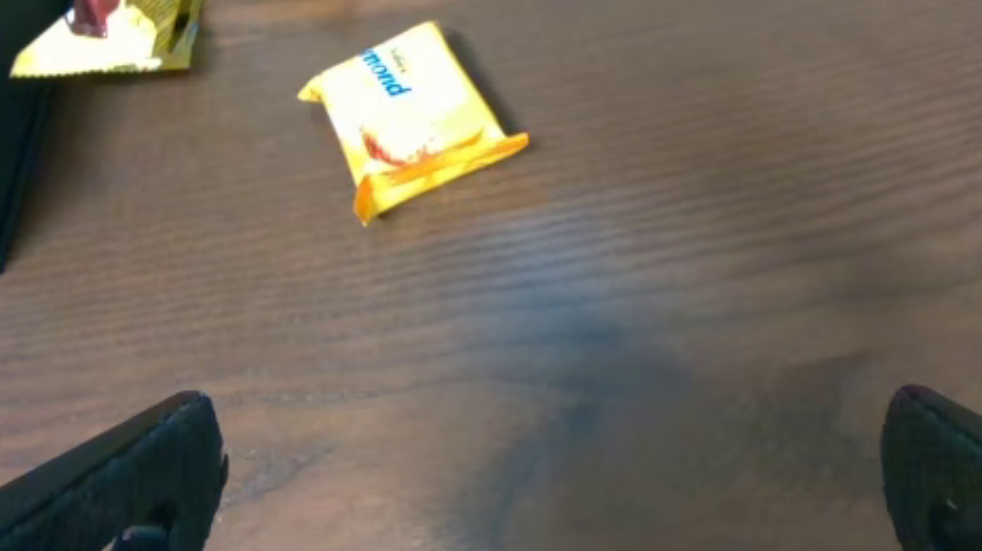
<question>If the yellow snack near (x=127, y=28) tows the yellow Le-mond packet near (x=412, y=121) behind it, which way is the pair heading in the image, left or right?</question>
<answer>left</answer>
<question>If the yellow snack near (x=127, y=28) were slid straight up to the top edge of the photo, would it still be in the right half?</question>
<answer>no</answer>
